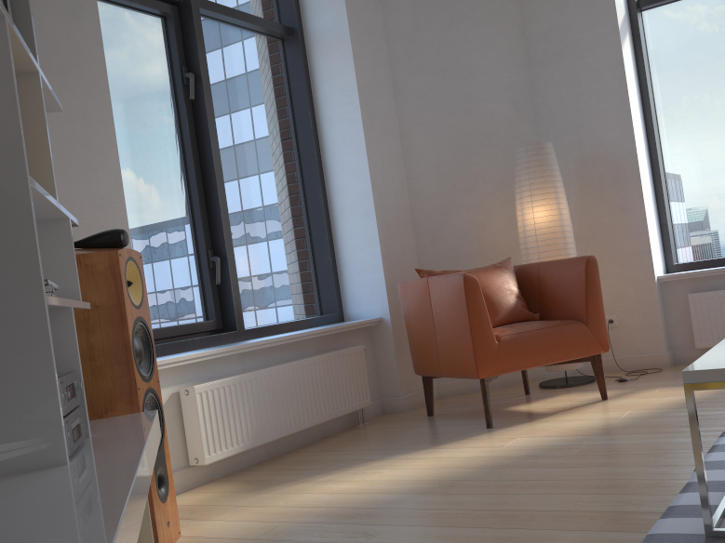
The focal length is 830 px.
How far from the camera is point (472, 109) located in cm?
561

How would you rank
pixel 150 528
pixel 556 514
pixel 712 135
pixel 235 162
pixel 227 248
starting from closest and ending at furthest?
pixel 150 528 → pixel 556 514 → pixel 227 248 → pixel 235 162 → pixel 712 135

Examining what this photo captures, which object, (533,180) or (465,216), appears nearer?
(533,180)

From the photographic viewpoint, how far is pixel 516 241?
5620 mm

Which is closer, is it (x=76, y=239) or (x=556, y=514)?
(x=556, y=514)

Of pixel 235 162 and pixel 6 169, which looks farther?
pixel 235 162

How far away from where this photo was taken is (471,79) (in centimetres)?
561

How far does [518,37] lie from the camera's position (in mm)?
5706

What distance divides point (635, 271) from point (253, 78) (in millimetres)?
2743

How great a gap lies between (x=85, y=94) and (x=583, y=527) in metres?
2.48

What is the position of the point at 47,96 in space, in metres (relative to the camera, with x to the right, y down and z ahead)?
(-0.88, -0.49, 2.35)

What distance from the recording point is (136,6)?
4.28m

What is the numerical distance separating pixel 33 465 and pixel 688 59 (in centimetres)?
517

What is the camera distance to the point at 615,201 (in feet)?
17.8

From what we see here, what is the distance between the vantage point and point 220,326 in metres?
4.43

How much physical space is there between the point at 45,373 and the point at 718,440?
8.18 ft

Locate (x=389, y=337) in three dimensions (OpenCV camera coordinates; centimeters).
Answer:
(17, 41, 509)

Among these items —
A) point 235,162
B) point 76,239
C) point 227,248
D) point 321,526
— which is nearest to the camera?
point 321,526

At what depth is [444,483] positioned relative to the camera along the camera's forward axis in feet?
10.2

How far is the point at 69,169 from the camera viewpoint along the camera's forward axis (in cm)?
325

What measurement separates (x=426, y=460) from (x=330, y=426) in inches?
45.9

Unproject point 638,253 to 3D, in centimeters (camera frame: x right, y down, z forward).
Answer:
(182, -12, 536)

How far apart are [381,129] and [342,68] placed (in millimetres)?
452
